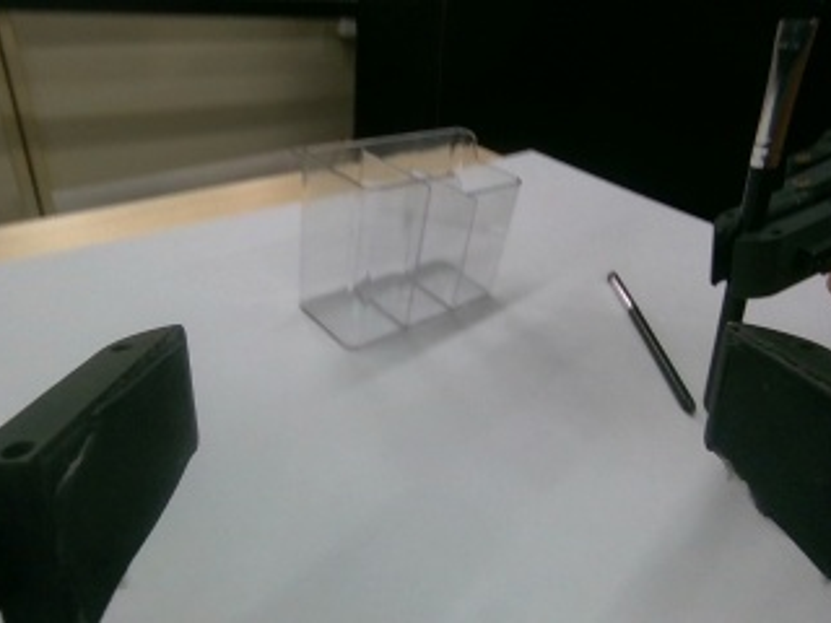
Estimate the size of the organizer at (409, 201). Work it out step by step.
Physical size: about 11.7 cm
Opposite edges: (408, 134), (411, 323)
Size in pixels = sqrt((411 - 408)^2 + (323 - 134)^2) = 189 px
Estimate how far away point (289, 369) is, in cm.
30.7
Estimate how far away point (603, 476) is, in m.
0.27
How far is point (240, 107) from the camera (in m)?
1.57
